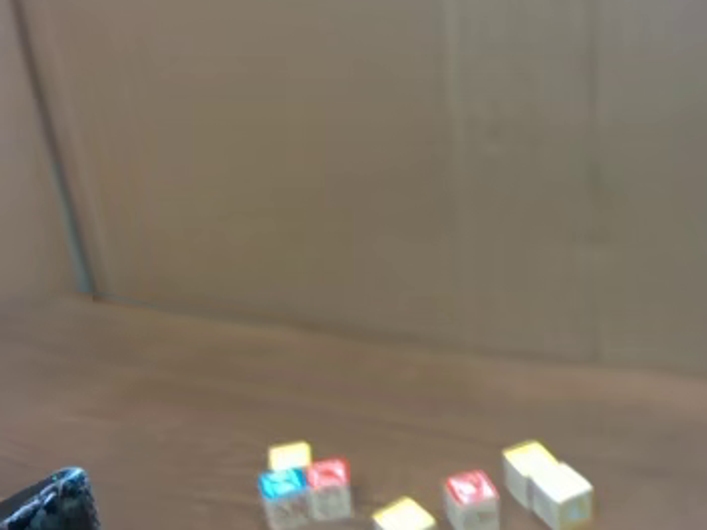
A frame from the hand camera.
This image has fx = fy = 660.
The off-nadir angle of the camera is 73 degrees.
